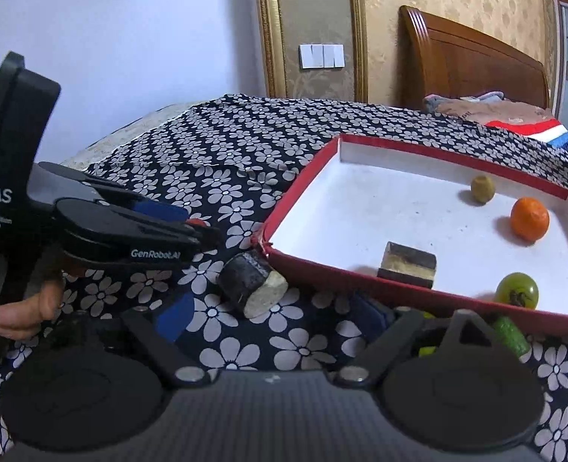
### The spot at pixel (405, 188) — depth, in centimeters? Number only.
27.0

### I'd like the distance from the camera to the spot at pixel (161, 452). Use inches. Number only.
1.3

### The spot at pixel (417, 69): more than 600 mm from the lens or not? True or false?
true

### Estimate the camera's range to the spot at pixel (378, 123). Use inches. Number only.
17.8

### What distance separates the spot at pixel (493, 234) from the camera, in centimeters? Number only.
20.7

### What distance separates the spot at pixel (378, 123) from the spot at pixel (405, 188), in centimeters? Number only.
23.8

